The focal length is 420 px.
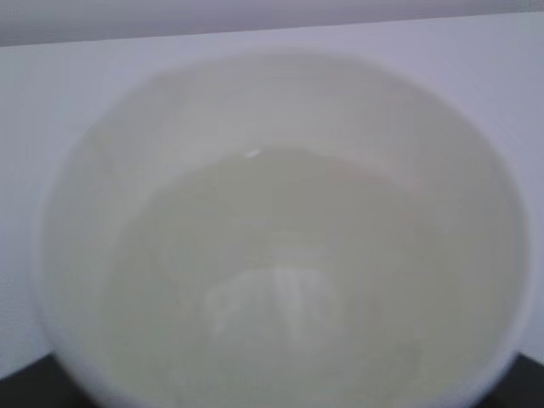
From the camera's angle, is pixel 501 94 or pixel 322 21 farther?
pixel 322 21

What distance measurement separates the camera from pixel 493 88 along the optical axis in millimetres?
242

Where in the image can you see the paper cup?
(272, 111)

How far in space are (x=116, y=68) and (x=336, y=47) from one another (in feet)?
0.48

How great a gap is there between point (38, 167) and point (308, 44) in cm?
18.6

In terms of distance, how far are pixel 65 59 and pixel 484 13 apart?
0.33 m

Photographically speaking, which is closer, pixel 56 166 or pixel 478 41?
pixel 56 166

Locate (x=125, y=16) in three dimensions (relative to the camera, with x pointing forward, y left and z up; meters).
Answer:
(0.329, 0.115, 0.136)

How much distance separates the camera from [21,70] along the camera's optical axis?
27.1cm

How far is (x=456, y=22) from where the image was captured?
0.31m

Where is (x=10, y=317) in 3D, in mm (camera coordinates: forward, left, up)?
(140, 87, -42)

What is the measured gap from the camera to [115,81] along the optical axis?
25.8 centimetres

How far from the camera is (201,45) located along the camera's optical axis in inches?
11.54

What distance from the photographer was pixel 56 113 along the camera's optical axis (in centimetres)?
23.3

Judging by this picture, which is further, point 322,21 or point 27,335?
point 322,21

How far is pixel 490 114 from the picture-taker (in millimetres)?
223

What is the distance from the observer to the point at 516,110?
0.23 metres

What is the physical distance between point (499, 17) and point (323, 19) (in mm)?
133
